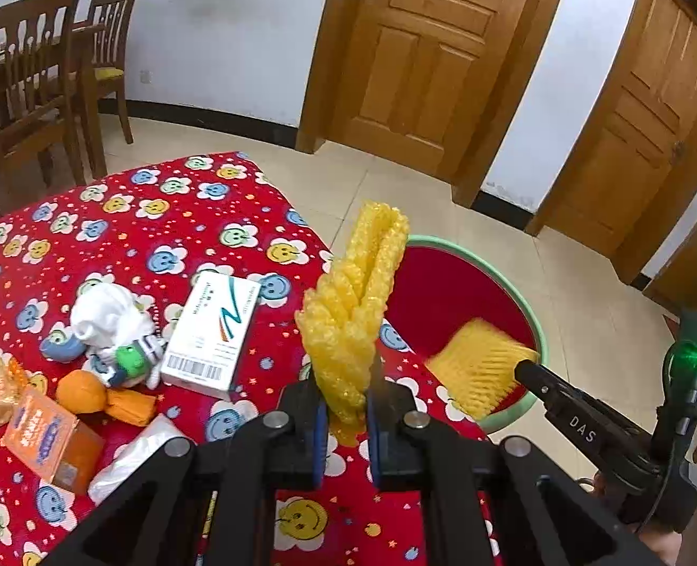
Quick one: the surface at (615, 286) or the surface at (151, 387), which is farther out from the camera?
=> The surface at (615, 286)
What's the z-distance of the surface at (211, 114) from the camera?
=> 62 inches
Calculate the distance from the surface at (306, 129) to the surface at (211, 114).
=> 24 inches
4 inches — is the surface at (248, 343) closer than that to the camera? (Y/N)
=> N
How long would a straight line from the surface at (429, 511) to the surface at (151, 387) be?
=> 7 inches
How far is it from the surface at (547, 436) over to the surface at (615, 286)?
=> 53 inches
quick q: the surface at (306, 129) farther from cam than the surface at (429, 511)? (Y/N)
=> Y
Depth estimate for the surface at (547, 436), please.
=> 32 inches
